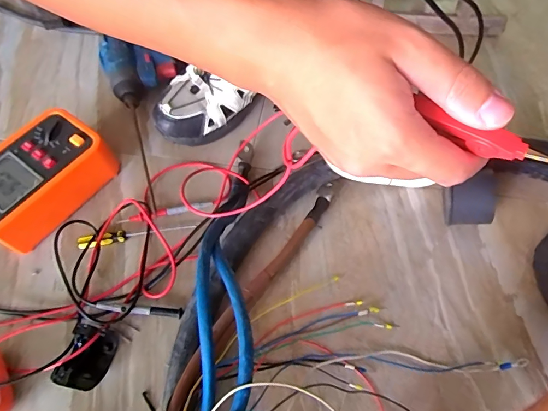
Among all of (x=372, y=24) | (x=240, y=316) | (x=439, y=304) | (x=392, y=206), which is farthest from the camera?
(x=392, y=206)

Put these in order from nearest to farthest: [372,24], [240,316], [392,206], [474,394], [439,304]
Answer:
[372,24], [240,316], [474,394], [439,304], [392,206]

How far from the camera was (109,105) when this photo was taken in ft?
2.021

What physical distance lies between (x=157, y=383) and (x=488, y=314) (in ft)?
1.200

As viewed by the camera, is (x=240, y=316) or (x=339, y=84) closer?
(x=339, y=84)

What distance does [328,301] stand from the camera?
1.467 feet

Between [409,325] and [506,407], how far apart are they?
0.385ft

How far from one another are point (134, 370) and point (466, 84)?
1.352 feet

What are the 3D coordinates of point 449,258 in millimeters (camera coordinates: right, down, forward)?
(210, 64, 461)

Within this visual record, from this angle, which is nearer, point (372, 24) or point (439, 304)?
point (372, 24)

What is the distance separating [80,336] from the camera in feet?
1.390

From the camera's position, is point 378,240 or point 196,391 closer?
point 196,391

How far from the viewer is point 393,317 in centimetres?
43.1

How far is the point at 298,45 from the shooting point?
189 mm

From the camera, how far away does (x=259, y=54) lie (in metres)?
0.201

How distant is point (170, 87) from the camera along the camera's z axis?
55.8 cm

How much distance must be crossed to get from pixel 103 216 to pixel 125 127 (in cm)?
14.2

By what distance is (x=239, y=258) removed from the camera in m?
0.458

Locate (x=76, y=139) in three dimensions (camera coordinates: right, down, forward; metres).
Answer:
(-0.239, -0.080, 0.501)

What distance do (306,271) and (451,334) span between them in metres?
0.172

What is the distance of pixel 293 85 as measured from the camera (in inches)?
7.93

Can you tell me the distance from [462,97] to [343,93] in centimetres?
5.5

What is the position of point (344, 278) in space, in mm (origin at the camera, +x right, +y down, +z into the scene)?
(83, 85, 459)
